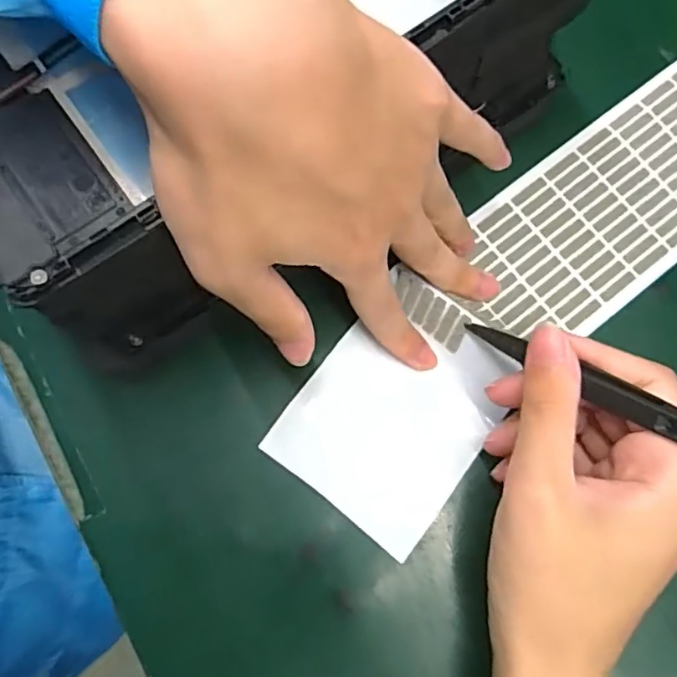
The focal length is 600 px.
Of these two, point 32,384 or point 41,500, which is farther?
point 41,500

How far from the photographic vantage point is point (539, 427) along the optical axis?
0.209 meters

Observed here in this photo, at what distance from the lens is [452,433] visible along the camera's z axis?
0.269 meters

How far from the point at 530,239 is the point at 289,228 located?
156mm

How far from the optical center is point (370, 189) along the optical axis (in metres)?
0.184

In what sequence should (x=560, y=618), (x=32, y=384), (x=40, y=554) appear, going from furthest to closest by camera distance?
(x=40, y=554) → (x=32, y=384) → (x=560, y=618)

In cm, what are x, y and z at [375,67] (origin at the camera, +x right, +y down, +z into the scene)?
(1.0, -7.5, 16.6)

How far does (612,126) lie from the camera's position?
0.980 feet

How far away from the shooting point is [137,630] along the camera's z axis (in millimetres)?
255

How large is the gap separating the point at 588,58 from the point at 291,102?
0.210m

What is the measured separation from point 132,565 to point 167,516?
24 millimetres

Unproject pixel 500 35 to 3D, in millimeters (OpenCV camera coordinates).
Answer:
(63, -118, 229)

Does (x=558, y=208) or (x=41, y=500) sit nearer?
(x=558, y=208)

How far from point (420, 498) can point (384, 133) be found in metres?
0.158

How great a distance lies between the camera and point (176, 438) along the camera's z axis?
0.272 m

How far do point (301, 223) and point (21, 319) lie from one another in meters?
0.179

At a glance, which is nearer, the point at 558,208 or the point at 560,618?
the point at 560,618

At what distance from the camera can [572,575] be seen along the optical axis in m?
0.194

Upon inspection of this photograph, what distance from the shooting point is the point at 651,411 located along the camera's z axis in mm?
200

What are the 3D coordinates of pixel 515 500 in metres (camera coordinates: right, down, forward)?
(0.062, 0.056, 0.205)

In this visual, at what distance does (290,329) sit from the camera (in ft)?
0.721

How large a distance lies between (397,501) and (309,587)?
0.052 metres

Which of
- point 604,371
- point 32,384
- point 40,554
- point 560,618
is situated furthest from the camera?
point 40,554
